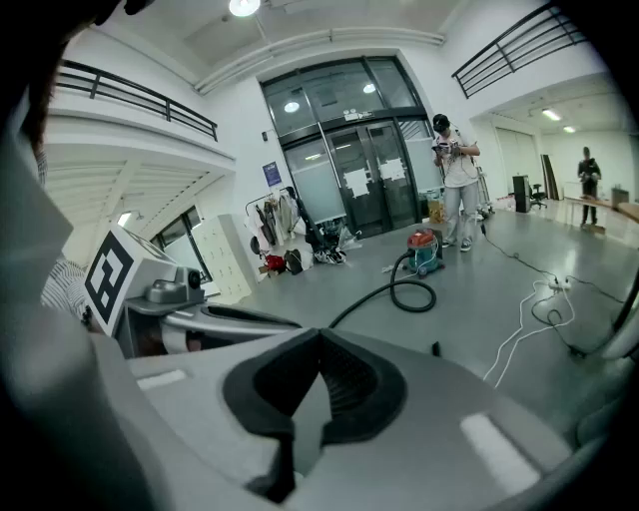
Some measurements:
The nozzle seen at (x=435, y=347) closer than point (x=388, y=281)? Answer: Yes
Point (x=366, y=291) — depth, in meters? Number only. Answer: 1.540
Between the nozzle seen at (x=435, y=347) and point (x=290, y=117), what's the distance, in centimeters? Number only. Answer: 439.0
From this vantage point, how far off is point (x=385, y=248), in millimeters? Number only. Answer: 2501
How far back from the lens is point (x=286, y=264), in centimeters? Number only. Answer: 291.9
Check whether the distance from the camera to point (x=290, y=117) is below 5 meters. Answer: Yes
